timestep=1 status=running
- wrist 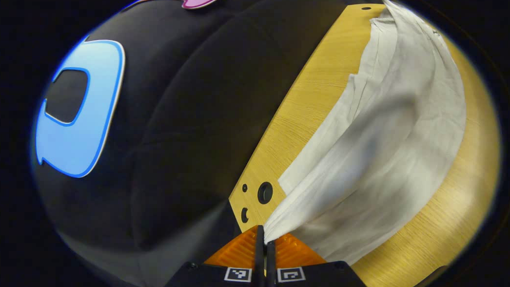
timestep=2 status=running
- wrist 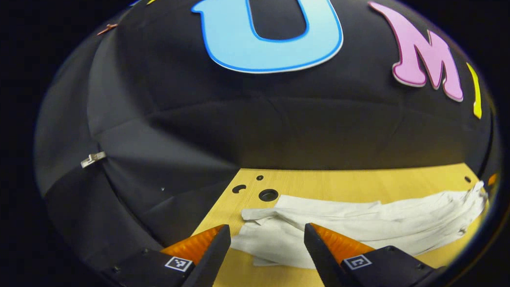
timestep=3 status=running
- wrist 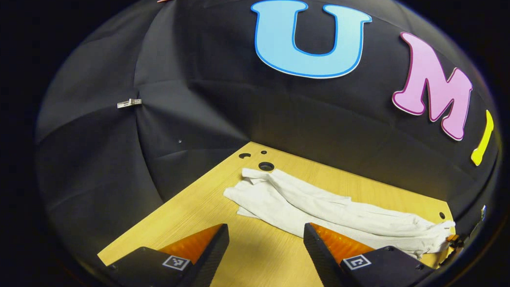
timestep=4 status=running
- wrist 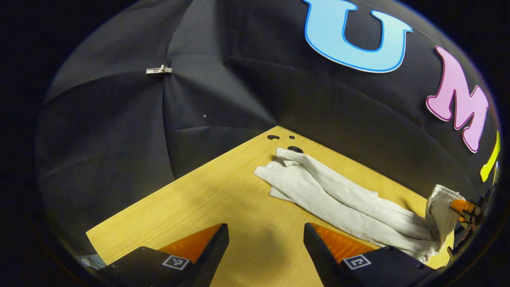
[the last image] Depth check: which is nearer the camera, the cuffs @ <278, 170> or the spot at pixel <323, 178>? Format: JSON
{"answer": "spot at pixel <323, 178>"}
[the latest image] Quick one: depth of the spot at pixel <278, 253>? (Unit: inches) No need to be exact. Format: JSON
{"answer_in": 7}
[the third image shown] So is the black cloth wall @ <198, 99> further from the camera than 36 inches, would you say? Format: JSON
{"answer": false}
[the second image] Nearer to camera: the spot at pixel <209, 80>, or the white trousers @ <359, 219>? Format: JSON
{"answer": "white trousers @ <359, 219>"}
